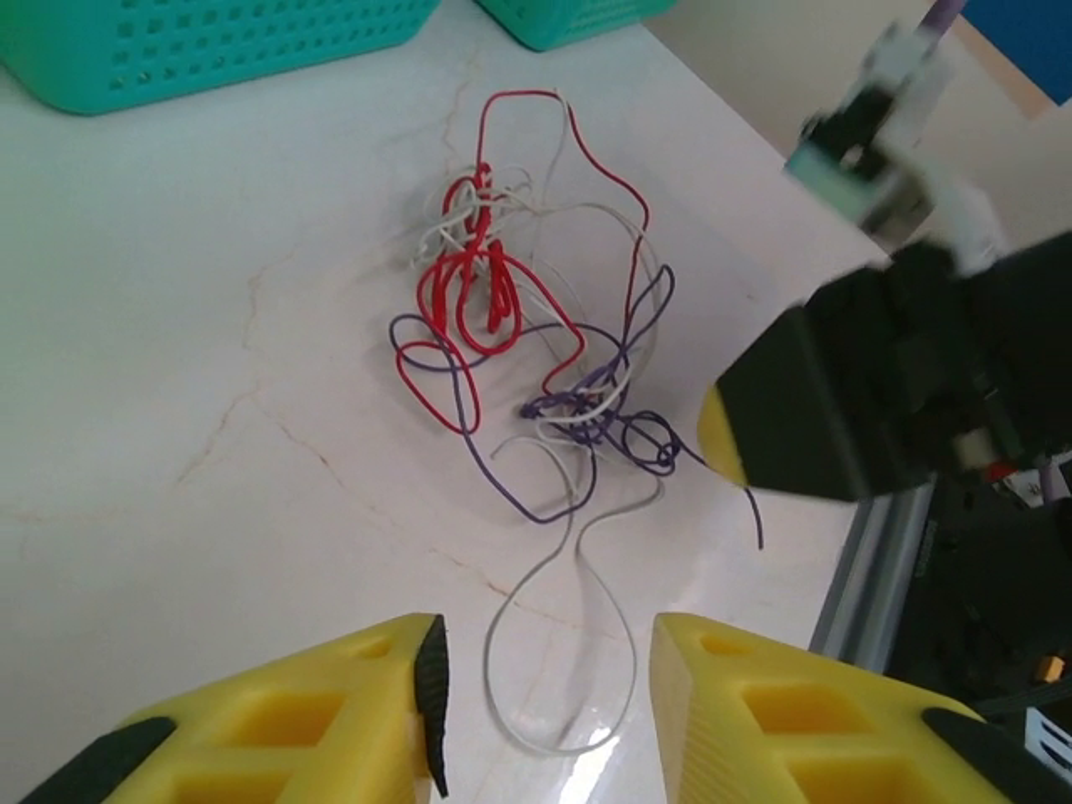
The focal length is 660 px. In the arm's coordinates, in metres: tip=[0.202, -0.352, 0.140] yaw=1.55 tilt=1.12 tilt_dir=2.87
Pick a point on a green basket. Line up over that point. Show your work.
Green basket: at (91, 57)
Going straight down, the gripper lands at: (348, 751)
Error right in the picture ≈ -0.127 m
Error up in the picture ≈ 0.193 m
Picture right, in the arm's axes = (cos(yaw), sin(yaw)) = (cos(1.55), sin(1.55)) = (0.021, 1.000)
Picture up, in the arm's axes = (-sin(yaw), cos(yaw)) = (-1.000, 0.021)
Move = error right · picture right + error up · picture up = -0.127 · (0.021, 1.000) + 0.193 · (-1.000, 0.021) = (-0.196, -0.123) m
New position = tip + move = (0.202, -0.352) + (-0.196, -0.123) = (0.006, -0.475) m
Length of the move = √((-0.196)² + (-0.123)²) = 0.231 m
Lined up before the move (within 0.02 m)? 0.231 ≥ 0.02, so no
